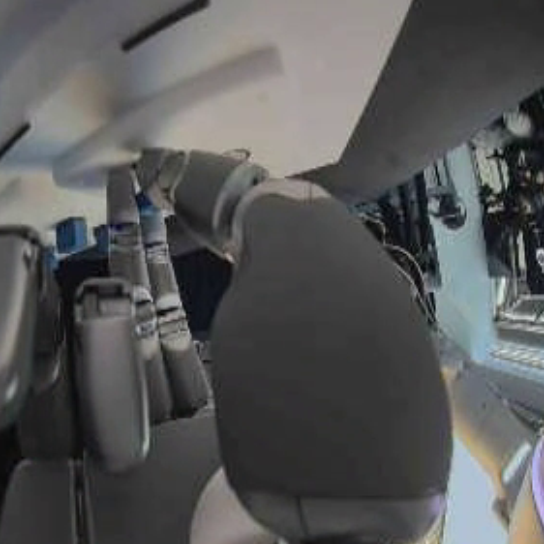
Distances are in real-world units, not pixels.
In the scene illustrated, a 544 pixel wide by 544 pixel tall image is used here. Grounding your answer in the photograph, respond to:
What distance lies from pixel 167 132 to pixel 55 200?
8.3cm

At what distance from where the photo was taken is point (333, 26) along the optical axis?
0.252ft

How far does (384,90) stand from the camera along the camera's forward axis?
0.448 feet

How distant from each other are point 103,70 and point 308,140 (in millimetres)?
140

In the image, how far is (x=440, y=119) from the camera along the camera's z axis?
0.661 ft

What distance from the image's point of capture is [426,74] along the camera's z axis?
12.8 centimetres

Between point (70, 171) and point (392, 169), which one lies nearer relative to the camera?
point (70, 171)

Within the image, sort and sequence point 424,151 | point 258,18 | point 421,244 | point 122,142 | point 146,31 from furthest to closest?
point 421,244 → point 424,151 → point 122,142 → point 258,18 → point 146,31

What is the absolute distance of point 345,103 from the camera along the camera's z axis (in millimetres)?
137

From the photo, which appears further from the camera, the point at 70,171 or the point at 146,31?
the point at 70,171

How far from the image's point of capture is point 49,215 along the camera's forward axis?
0.13m

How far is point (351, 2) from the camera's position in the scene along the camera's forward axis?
68 millimetres

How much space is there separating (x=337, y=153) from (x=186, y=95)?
16.8 cm

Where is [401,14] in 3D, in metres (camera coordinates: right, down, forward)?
(0.053, -0.076, 0.076)

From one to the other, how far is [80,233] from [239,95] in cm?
13.2

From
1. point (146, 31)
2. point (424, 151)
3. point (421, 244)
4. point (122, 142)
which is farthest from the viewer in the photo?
point (421, 244)

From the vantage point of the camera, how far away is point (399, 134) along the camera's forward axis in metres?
0.22

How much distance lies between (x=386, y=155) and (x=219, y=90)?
0.25 meters

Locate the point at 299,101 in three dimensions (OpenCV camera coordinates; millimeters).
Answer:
(16, -67, 121)

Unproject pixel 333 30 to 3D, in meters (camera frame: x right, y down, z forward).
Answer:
(0.025, -0.068, 0.079)

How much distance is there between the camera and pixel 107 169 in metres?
0.10

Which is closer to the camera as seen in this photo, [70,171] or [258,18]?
[258,18]
